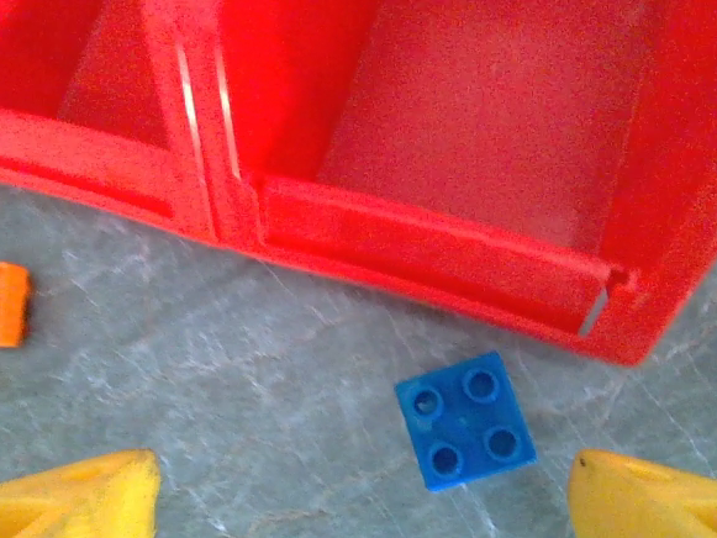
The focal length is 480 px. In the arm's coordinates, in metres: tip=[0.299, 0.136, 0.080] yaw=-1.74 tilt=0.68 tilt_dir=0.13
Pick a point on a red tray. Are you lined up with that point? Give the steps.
Red tray: pixel (526, 165)
Going straight down, the gripper lands at: (402, 444)
Gap right in the image ≈ 0.041 m
Gap up in the image ≈ 0.089 m
Image right, in the arm's axes = (cos(yaw), sin(yaw)) = (cos(-1.74), sin(-1.74)) = (-0.168, -0.986)
Image up, in the arm's axes = (-sin(yaw), cos(yaw)) = (0.986, -0.168)
Move = gap right · image right + gap up · image up = 0.041 · (-0.168, -0.986) + 0.089 · (0.986, -0.168) = (0.081, -0.055) m
New position = tip + move = (0.299, 0.136) + (0.081, -0.055) = (0.380, 0.081) m
Length of the move = √(0.081² + (-0.055)²) = 0.098 m
Lined up (within 0.02 m)? 0.098 ≥ 0.02, so no
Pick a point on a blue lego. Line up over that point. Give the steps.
Blue lego: pixel (460, 410)
Going straight down, the gripper lands at: (402, 444)
Gap right in the image ≈ 0.017 m
Gap up in the image ≈ 0.010 m
Image right, in the arm's axes = (cos(yaw), sin(yaw)) = (cos(-1.74), sin(-1.74)) = (-0.168, -0.986)
Image up, in the arm's axes = (-sin(yaw), cos(yaw)) = (0.986, -0.168)
Move = gap right · image right + gap up · image up = 0.017 · (-0.168, -0.986) + 0.010 · (0.986, -0.168) = (0.007, -0.018) m
New position = tip + move = (0.299, 0.136) + (0.007, -0.018) = (0.306, 0.118) m
Length of the move = √(0.007² + (-0.018)²) = 0.019 m
Lined up already (within 0.02 m)? 0.019 < 0.02, so yes
